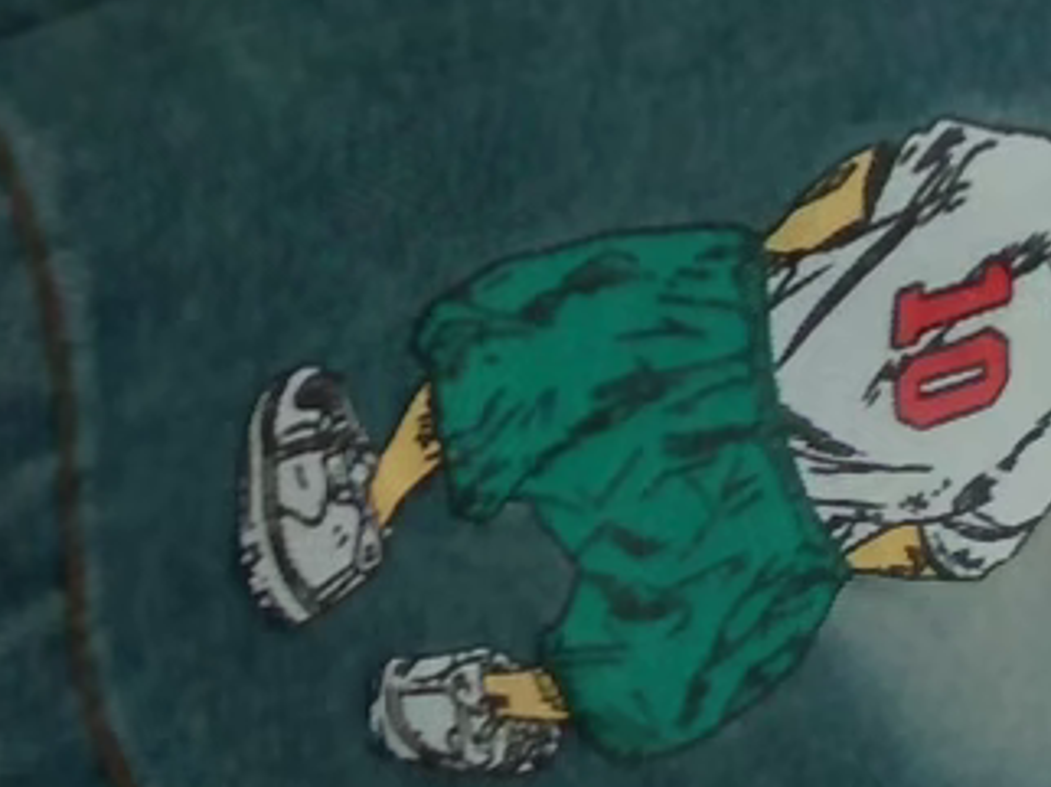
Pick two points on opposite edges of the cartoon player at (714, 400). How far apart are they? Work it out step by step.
Physical span ≈ 5.4 cm
Opposite edges: (627, 234), (828, 615)
Apparent span = sqrt((828 - 627)^2 + (615 - 234)^2) = 431 px
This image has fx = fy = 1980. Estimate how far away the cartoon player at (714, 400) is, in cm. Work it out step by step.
Depth = focal length * physical span / apparent span = 1980 * 5.4 / 431 = 24.8 cm
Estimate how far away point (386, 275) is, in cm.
21.1
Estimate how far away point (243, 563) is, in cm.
20.0
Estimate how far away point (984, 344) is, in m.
0.272
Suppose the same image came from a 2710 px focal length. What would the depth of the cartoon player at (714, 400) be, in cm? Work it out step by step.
Depth = focal length * physical span / apparent span = 2710 * 5.4 / 431 = 34.0 cm
